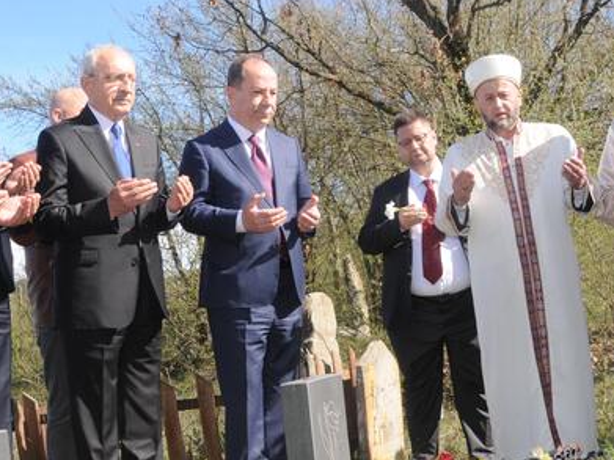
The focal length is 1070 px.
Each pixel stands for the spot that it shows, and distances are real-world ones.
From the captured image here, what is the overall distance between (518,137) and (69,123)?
2.41 metres

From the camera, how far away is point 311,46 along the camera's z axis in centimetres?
1409

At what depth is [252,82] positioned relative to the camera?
219 inches

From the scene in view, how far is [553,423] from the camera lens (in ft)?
18.4

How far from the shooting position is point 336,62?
14345mm

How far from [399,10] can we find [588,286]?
652cm

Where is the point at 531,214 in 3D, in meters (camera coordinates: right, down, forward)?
(1.22, -0.09, 5.77)

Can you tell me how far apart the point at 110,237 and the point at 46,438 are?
7.07 feet

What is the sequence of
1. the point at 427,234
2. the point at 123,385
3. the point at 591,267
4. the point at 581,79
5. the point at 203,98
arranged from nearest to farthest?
the point at 123,385, the point at 427,234, the point at 591,267, the point at 581,79, the point at 203,98

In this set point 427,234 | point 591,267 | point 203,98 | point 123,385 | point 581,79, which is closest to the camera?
point 123,385

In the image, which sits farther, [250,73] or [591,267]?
[591,267]

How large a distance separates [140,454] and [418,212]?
6.58 ft

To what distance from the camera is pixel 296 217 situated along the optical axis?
5.74 metres

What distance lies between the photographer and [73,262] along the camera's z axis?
486 centimetres

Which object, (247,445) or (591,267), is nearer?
(247,445)

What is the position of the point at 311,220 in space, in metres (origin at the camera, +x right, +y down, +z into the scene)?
(0.03, -0.05, 5.53)

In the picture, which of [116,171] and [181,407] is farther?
[181,407]

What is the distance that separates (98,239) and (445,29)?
30.0 feet

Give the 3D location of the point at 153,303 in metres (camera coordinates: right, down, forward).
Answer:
(-0.71, 0.34, 4.99)

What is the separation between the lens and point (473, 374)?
6313mm

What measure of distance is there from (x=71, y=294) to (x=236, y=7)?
32.1ft

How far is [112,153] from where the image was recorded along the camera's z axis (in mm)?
5154

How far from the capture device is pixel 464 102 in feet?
35.0
